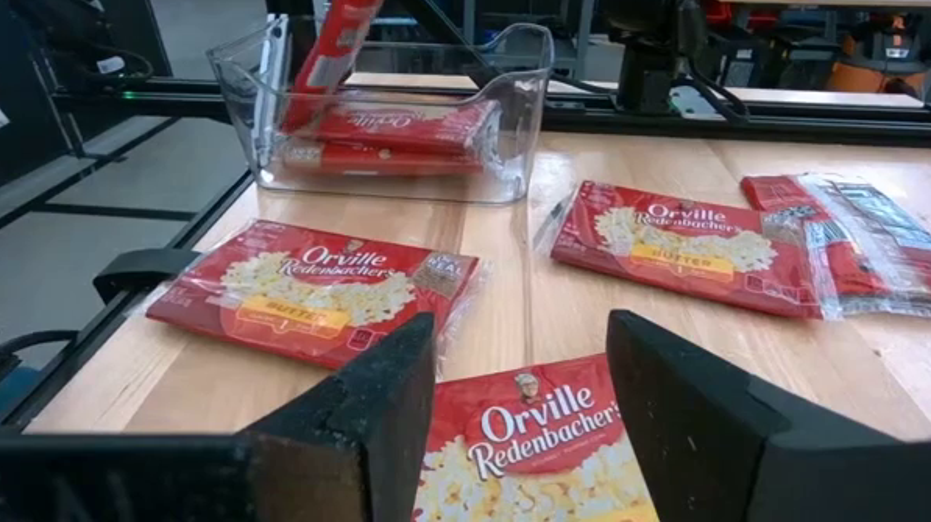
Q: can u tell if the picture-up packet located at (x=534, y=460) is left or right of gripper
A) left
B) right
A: B
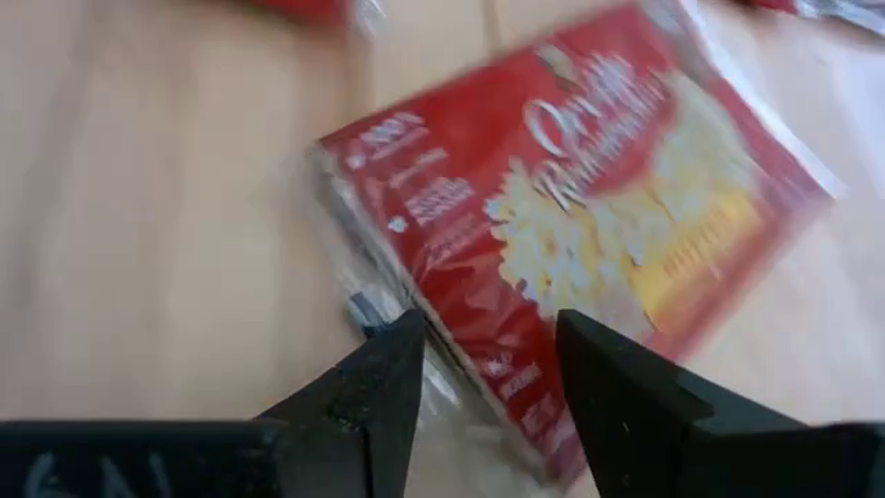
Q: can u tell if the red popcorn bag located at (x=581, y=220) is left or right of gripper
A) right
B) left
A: A
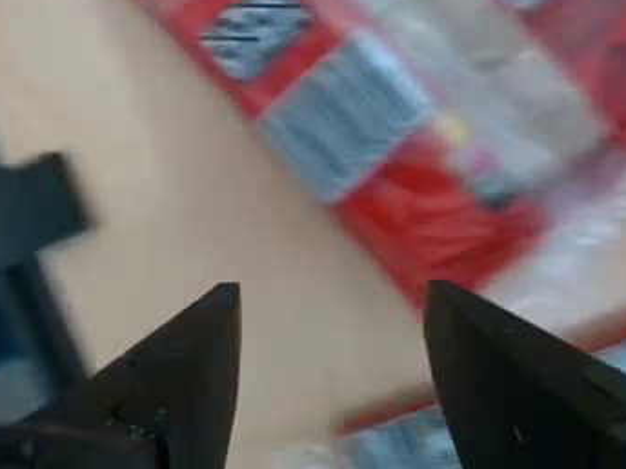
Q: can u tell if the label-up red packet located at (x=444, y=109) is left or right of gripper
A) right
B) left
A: A
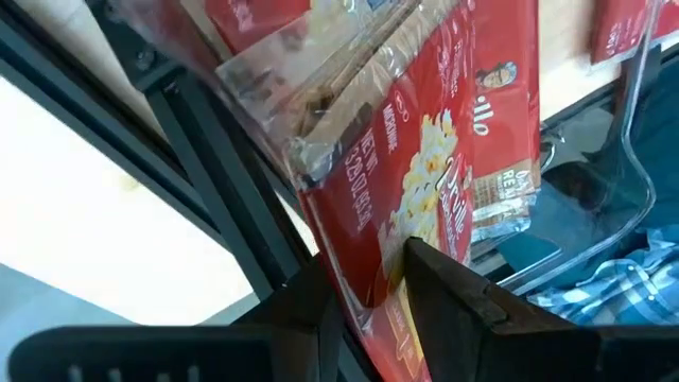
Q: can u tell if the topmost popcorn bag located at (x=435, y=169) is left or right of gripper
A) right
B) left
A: A
